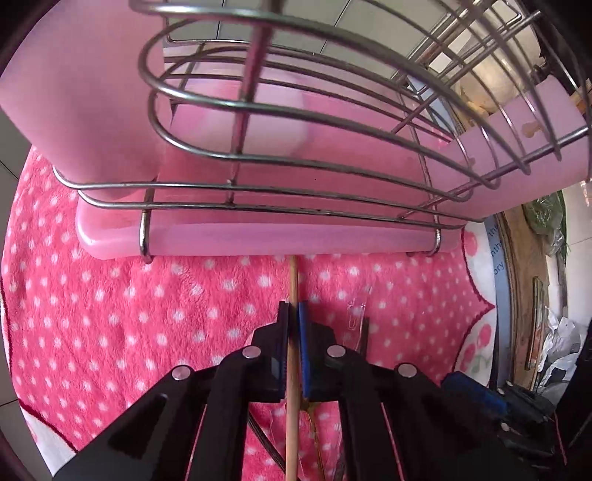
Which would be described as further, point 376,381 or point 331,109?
point 331,109

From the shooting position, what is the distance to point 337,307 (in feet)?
0.465

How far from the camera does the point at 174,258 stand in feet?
0.387

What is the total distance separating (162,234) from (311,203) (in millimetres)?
72

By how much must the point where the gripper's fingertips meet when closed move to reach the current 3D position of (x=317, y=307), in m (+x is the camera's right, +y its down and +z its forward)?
(0.015, 0.000, 0.007)

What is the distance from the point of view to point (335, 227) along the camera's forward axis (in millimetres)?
114

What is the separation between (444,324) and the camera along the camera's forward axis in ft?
0.555

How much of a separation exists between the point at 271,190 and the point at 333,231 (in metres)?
0.045

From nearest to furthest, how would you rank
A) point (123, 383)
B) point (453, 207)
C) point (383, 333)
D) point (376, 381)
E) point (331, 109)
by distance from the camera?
1. point (376, 381)
2. point (123, 383)
3. point (453, 207)
4. point (383, 333)
5. point (331, 109)

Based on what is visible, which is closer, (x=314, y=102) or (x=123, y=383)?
(x=123, y=383)

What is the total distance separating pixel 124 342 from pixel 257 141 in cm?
15.4

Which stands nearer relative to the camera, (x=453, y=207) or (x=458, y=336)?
(x=453, y=207)

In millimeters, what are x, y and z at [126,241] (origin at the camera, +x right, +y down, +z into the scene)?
(-76, -4, 83)

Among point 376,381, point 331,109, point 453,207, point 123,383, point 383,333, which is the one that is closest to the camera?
point 376,381

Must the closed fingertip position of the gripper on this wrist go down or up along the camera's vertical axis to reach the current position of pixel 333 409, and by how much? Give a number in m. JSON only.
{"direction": "down", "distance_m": 0.072}

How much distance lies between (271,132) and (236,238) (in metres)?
0.091

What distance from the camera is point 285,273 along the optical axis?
13.6 centimetres

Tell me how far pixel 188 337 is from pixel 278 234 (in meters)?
0.076

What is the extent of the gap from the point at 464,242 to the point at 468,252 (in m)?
0.014

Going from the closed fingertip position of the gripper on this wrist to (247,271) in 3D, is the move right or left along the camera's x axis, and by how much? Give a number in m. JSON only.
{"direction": "left", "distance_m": 0.027}

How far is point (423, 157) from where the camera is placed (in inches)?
5.71

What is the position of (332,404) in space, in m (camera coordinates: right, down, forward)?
(0.026, 0.103, 0.126)

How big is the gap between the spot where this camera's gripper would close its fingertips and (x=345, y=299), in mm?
37

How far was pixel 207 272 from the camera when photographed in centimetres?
12.3

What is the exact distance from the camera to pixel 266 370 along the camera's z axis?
0.072m

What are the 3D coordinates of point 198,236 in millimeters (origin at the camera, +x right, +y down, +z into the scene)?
(-42, -6, 95)

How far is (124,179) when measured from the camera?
0.219ft
